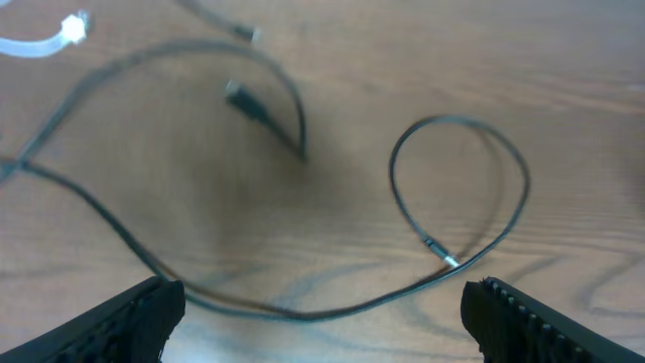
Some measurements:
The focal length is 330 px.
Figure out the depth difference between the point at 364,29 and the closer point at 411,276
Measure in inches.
3.1

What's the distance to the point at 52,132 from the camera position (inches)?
10.9

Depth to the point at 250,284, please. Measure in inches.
10.7

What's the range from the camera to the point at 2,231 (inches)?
9.8

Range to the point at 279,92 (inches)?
13.1

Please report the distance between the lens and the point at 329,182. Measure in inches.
12.3

